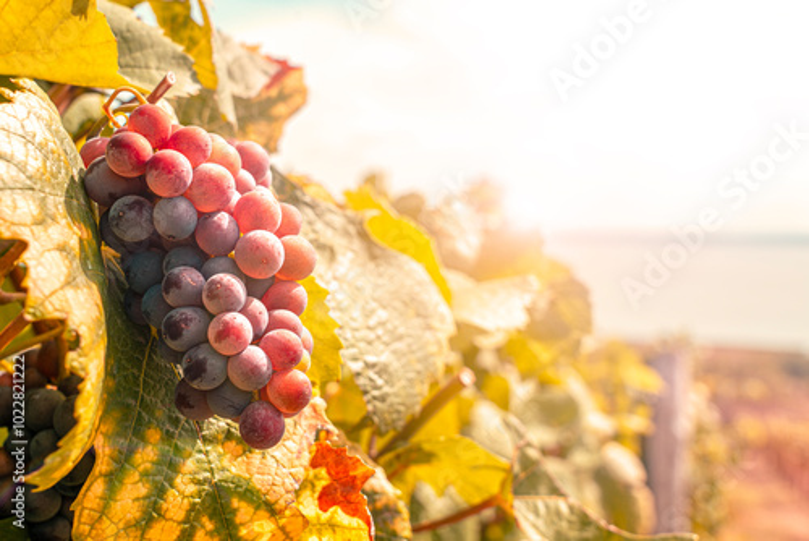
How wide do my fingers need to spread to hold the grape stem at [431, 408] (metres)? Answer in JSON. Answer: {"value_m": 0.008}
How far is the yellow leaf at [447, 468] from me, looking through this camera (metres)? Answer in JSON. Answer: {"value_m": 0.465}
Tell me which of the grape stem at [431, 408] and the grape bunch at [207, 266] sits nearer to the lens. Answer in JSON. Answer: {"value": "grape bunch"}
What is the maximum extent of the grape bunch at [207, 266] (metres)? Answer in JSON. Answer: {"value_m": 0.121}
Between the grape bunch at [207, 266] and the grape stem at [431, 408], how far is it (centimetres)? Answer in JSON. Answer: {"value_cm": 21.9}
